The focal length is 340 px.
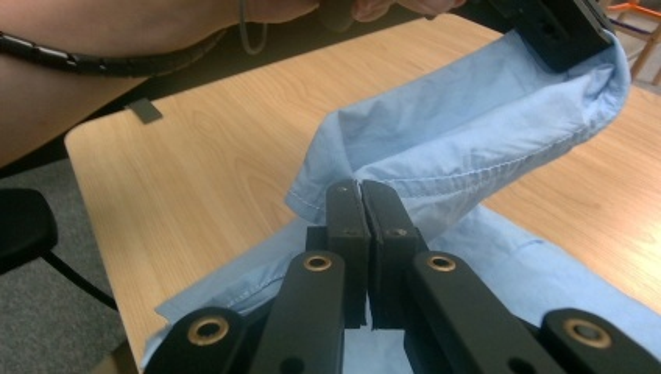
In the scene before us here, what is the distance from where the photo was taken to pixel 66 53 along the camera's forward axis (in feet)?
0.498

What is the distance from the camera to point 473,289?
6.2cm

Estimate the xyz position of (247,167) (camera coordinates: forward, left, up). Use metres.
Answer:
(0.310, 0.075, 0.018)

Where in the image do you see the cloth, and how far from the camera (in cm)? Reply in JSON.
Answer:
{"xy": [468, 141], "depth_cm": 11.8}

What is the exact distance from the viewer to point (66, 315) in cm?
85.1

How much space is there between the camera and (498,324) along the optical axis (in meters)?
0.053

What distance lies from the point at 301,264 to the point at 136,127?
348 millimetres

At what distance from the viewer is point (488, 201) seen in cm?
28.5

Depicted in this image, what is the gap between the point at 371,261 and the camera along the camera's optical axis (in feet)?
0.265

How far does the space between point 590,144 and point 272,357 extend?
0.410m

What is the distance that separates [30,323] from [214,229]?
919 mm

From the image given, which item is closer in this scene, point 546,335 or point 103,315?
point 546,335

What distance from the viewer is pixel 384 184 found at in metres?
0.109

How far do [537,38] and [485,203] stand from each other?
16.1 centimetres

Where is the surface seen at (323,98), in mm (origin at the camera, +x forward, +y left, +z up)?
(390, 7, 101)

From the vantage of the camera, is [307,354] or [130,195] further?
[130,195]

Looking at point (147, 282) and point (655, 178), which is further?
point (655, 178)

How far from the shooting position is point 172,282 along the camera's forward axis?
0.230 metres
